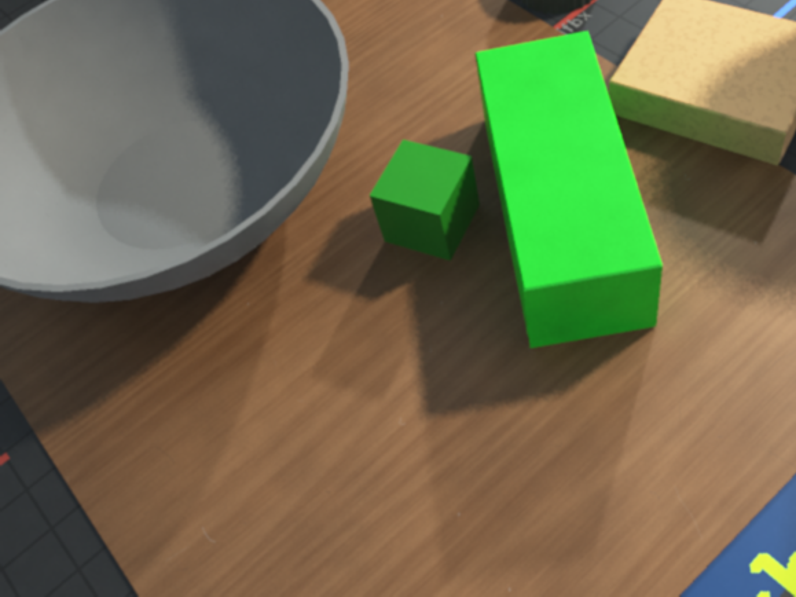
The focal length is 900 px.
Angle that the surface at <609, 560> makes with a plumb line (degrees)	90
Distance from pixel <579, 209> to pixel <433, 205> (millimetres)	61
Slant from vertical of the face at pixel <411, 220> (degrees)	0
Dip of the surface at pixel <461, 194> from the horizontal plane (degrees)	90
